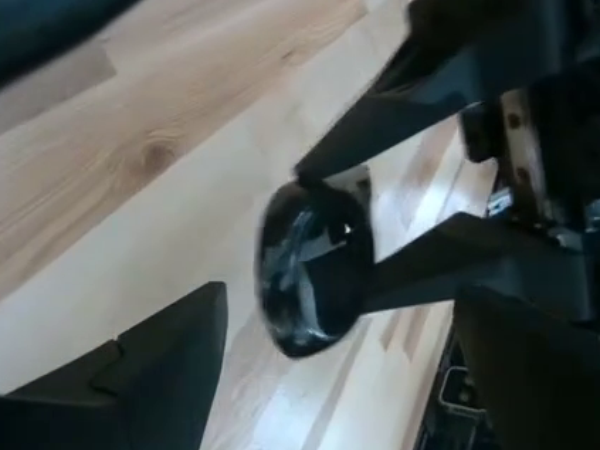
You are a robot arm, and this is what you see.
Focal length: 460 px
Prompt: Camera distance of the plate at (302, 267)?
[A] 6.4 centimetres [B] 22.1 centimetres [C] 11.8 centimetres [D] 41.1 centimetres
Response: C

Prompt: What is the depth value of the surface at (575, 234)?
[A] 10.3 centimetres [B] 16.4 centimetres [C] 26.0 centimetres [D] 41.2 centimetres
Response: B

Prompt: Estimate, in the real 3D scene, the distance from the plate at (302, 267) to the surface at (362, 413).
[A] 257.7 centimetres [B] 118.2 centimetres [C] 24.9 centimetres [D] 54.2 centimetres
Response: C

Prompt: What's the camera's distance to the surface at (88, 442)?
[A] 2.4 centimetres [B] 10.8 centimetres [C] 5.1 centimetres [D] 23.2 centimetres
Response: C

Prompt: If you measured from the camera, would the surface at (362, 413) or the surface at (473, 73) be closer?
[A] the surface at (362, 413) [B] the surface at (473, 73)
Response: B

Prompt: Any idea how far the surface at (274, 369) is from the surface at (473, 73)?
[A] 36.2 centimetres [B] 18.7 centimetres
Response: B

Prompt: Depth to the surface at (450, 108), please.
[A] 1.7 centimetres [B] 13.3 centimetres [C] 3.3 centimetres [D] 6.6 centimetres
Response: B

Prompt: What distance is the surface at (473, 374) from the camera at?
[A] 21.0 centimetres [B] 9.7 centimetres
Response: B

